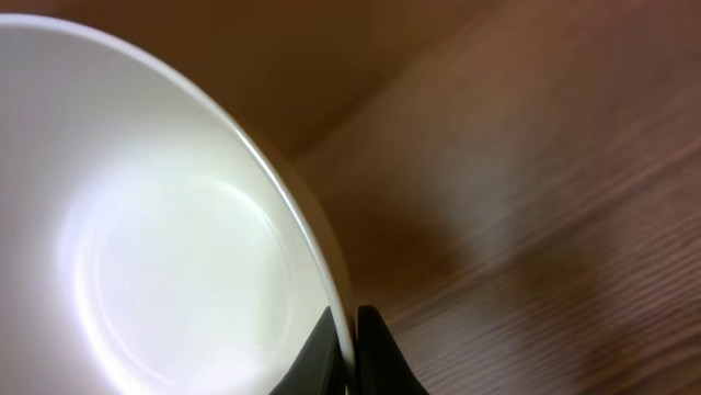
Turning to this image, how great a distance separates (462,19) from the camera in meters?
0.268

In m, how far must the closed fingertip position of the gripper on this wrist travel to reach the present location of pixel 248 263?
0.065

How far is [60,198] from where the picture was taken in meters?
0.143

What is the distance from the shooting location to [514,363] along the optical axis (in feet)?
0.762

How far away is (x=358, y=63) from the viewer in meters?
0.299

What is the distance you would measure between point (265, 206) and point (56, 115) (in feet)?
0.268

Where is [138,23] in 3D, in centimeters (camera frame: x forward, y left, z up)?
(41.7, 24.7, 20.4)

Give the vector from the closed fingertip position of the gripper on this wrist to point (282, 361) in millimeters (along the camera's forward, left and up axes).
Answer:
(45, 26, -30)

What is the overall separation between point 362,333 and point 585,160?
0.725 ft

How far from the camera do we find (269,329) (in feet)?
0.467

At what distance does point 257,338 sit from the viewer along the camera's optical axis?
0.468ft

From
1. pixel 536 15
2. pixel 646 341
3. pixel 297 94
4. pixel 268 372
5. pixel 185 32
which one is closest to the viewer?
pixel 268 372

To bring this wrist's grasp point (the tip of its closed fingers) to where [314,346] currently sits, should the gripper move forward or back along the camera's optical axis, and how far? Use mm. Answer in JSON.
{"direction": "back", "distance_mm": 26}

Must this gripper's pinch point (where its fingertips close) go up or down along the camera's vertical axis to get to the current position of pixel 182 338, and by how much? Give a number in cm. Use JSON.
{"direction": "down", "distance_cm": 2.4}

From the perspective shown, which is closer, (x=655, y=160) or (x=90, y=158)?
(x=90, y=158)

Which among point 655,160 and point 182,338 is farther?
point 655,160

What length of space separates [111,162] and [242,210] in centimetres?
5.7

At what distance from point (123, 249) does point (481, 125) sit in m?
0.231

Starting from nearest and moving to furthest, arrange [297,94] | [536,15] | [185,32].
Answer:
[536,15], [297,94], [185,32]

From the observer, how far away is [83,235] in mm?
150

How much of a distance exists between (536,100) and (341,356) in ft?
0.775

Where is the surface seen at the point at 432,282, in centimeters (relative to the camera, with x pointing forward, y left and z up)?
(25.8, -6.2, -6.3)

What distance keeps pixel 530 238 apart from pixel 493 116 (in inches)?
3.48

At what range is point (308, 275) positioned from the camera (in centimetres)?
13.8

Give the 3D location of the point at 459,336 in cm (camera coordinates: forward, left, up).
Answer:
(24.7, -7.8, -9.8)

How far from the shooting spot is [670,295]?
0.205m

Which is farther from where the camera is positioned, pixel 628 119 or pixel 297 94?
pixel 297 94
